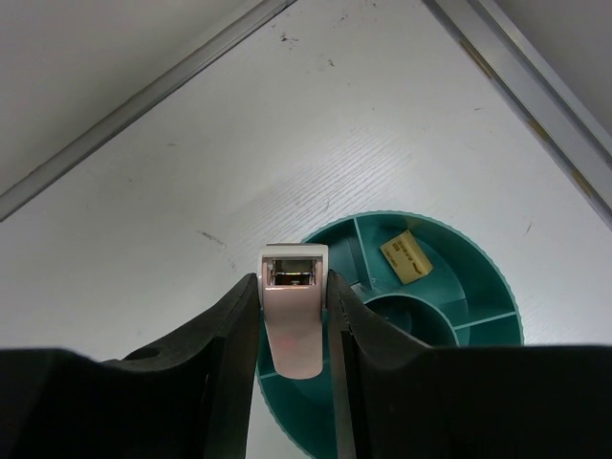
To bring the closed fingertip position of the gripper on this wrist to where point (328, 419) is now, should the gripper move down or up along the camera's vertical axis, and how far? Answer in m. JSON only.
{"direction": "down", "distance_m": 0.106}

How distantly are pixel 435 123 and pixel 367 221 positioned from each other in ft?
0.442

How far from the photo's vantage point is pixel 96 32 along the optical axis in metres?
0.250

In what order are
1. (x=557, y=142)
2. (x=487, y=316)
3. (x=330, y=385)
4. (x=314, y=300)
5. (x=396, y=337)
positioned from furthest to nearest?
(x=557, y=142) > (x=330, y=385) > (x=487, y=316) > (x=314, y=300) > (x=396, y=337)

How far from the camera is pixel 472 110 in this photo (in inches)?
12.08

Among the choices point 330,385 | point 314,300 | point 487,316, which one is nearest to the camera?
point 314,300

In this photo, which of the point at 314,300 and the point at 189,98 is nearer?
the point at 314,300

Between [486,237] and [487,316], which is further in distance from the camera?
[486,237]

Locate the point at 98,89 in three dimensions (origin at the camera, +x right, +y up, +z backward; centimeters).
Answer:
(-16.5, 11.3, -29.5)

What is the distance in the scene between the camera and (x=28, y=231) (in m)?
0.311

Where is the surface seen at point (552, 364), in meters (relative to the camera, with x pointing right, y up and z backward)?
(0.021, -0.012, -0.033)

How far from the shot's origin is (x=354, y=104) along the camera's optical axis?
310 mm

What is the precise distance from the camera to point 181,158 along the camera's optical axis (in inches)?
12.25

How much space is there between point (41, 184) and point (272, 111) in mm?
207

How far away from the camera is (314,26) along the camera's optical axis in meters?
0.315

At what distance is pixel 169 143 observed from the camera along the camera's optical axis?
31.2 cm

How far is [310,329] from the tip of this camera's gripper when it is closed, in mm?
21

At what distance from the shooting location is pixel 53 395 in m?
0.032

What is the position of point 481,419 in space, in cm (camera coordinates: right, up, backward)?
(1.4, -1.5, -3.0)

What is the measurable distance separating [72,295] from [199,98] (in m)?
0.193

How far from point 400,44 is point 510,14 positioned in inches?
4.47

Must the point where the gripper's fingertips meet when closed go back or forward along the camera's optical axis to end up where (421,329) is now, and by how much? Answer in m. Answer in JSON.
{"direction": "forward", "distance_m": 0.067}

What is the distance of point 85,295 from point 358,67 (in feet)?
0.960

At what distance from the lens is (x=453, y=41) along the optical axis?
1.021 feet

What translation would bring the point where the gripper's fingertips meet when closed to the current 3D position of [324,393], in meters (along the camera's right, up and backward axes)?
(0.017, -0.097, -0.122)

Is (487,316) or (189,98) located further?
(189,98)

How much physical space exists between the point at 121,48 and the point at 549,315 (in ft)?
1.262
